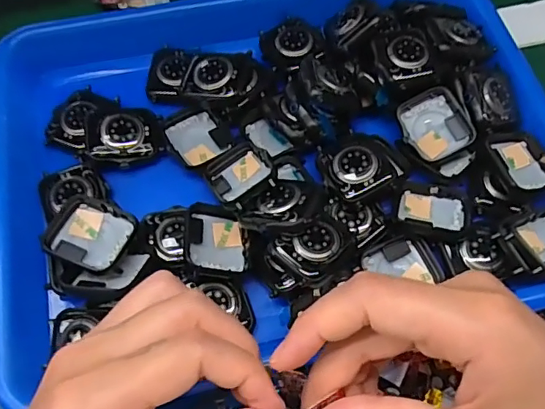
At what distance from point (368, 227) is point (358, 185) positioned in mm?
24

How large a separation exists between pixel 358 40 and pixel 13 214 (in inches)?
8.91

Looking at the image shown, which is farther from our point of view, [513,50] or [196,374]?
[513,50]

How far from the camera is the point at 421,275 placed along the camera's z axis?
0.281 m

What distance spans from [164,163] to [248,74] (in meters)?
0.075

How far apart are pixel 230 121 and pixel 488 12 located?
191 mm

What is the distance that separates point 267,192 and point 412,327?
13.2 centimetres

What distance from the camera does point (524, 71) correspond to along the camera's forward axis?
32.2 centimetres

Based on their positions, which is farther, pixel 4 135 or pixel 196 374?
pixel 4 135

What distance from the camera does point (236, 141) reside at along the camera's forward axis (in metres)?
0.312

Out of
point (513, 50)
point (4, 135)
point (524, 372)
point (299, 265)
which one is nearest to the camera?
point (524, 372)

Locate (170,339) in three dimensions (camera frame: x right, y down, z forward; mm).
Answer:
(-34, 45, 170)

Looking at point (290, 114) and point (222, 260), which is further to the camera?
point (290, 114)

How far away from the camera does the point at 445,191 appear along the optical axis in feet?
0.982

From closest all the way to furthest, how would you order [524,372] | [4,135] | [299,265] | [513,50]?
[524,372] < [299,265] < [4,135] < [513,50]

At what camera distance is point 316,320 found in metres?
0.170

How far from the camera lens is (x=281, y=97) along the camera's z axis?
1.021 feet

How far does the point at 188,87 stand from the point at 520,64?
0.685 feet

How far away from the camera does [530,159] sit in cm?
30.6

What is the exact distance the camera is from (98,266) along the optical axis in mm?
253

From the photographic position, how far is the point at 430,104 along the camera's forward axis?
31.5 cm

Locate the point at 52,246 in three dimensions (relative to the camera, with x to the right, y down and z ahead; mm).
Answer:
(-112, 21, 260)

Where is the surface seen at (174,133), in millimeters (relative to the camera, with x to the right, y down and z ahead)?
(-62, -44, 322)
